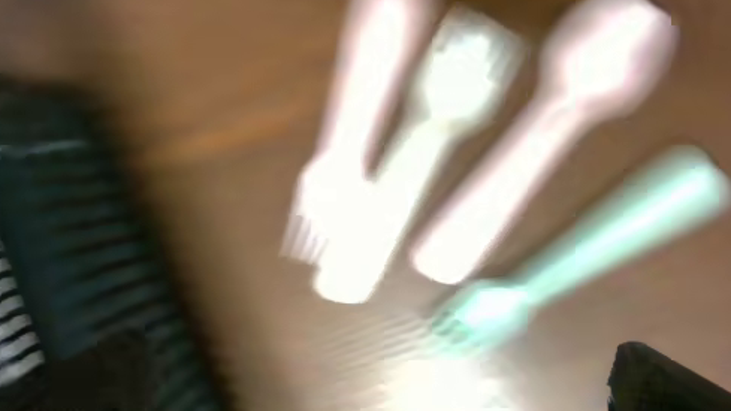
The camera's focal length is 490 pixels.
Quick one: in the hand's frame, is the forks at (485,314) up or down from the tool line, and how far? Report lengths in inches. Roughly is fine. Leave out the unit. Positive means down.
3
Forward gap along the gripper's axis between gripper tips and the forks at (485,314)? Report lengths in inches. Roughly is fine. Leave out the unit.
5
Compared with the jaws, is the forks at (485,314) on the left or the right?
right
